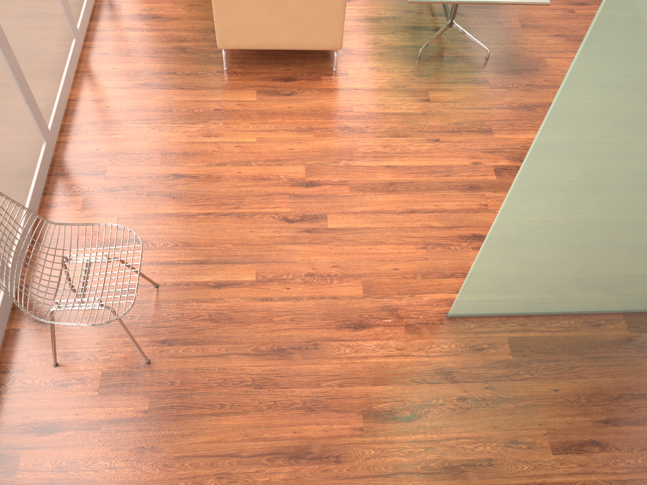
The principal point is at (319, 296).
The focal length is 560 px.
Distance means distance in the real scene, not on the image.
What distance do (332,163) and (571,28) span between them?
250cm

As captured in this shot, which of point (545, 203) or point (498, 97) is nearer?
point (545, 203)

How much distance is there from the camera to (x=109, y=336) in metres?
2.82

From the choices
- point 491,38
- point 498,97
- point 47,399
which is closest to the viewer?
point 47,399

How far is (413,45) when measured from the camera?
4.23 meters

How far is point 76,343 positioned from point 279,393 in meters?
1.05

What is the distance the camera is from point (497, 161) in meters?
3.62

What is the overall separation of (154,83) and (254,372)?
7.56 ft

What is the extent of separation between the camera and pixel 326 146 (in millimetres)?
3616

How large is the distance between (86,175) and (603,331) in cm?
310

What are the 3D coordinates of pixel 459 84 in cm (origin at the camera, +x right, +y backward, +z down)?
(101, -402, -153)

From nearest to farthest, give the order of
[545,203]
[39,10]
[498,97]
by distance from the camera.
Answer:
[545,203] → [39,10] → [498,97]

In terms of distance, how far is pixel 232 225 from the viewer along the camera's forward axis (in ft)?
10.6

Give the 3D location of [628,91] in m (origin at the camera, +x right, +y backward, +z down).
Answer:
(0.98, -1.77, -0.65)

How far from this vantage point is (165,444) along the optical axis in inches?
100

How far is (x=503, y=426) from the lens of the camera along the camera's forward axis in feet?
8.78

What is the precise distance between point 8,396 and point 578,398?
9.05ft

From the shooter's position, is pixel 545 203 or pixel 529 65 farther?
pixel 529 65

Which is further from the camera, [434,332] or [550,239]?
[434,332]

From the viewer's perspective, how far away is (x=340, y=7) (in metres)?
3.62

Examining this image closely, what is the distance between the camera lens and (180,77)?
12.8 ft

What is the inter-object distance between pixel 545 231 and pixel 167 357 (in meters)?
1.86

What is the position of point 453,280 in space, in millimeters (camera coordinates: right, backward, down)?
(750, -3110, -92)
